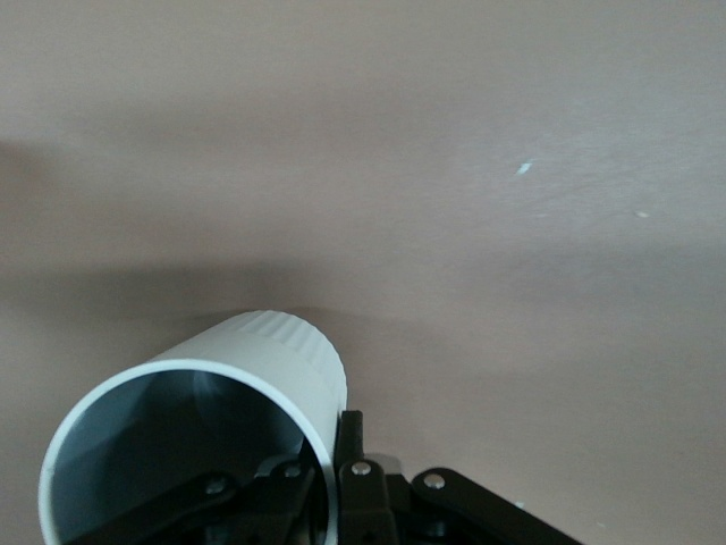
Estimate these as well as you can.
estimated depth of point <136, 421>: 0.166 m.
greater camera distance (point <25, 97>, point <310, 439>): Point <25, 97>.
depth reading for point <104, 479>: 0.148 m.
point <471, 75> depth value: 0.214 m.
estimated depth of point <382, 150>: 0.219 m.
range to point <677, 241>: 0.218 m.
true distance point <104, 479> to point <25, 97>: 0.196 m.
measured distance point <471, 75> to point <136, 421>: 0.213 m.
